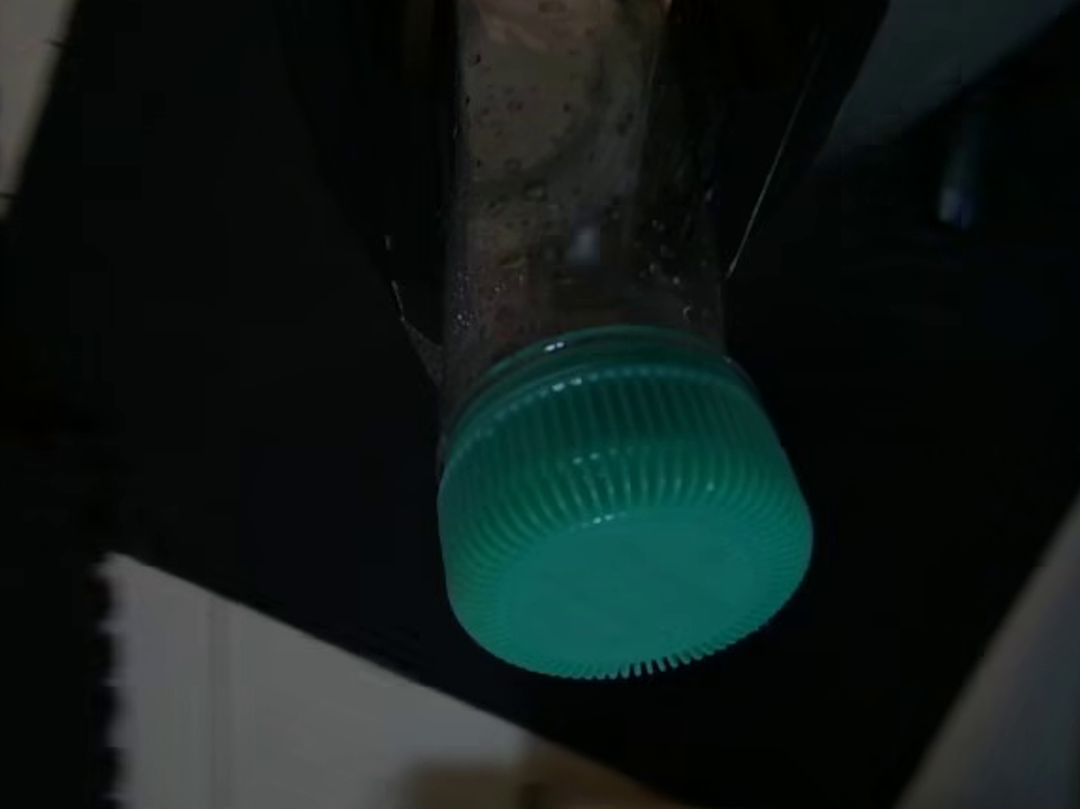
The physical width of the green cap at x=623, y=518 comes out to 3.1 centimeters.
